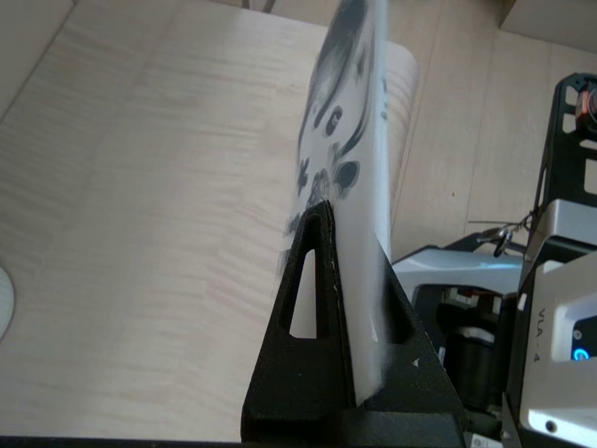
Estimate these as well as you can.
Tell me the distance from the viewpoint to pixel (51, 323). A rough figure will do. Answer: About 29 cm.
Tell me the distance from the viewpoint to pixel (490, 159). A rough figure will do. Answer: About 121 cm.
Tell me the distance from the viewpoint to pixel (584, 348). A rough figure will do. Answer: About 47 cm.
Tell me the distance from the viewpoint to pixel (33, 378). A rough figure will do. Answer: About 28 cm.
